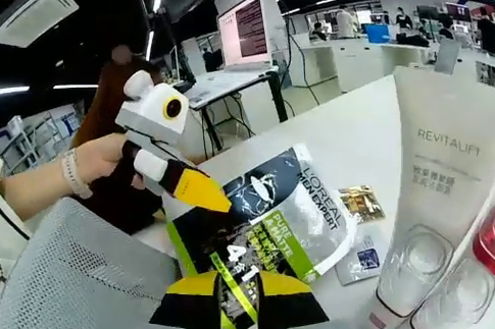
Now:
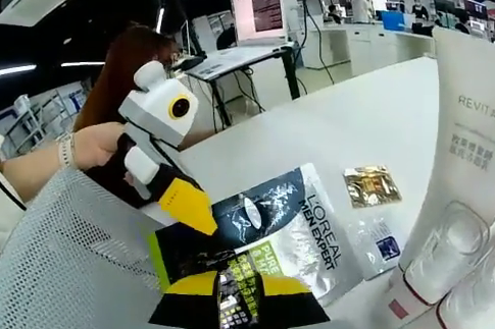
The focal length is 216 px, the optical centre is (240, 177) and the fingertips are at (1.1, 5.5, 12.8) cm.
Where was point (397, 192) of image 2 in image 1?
[380, 209]
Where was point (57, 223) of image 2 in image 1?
[59, 251]
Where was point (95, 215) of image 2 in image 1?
[94, 242]
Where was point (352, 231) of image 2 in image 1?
[337, 248]
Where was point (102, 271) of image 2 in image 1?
[103, 295]
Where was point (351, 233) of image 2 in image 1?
[336, 249]
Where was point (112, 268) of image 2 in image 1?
[112, 292]
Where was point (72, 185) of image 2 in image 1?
[71, 216]
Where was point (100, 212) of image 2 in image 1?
[98, 240]
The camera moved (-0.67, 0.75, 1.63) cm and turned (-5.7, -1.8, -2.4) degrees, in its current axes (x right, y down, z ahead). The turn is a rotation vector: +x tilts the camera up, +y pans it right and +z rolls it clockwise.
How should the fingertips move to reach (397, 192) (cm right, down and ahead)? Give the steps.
In image 1: (380, 209)
Lens distortion: too large to triangulate
Estimated depth ≈ 20.5 cm
Right of the camera ≈ 18.5 cm
Down from the camera ≈ 1.7 cm
Offset = (right, down, depth) - fingertips = (18.5, 1.7, 20.5) - (1.1, 5.5, 12.8) = (17.4, -3.8, 7.7) cm
Between the fingers? no
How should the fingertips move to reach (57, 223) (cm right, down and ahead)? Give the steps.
In image 1: (59, 251)
Lens distortion: too large to triangulate
Estimated depth ≈ 14.2 cm
Right of the camera ≈ -16.7 cm
Down from the camera ≈ 4.2 cm
Offset = (right, down, depth) - fingertips = (-16.7, 4.2, 14.2) - (1.1, 5.5, 12.8) = (-17.8, -1.3, 1.4) cm
Between the fingers? no
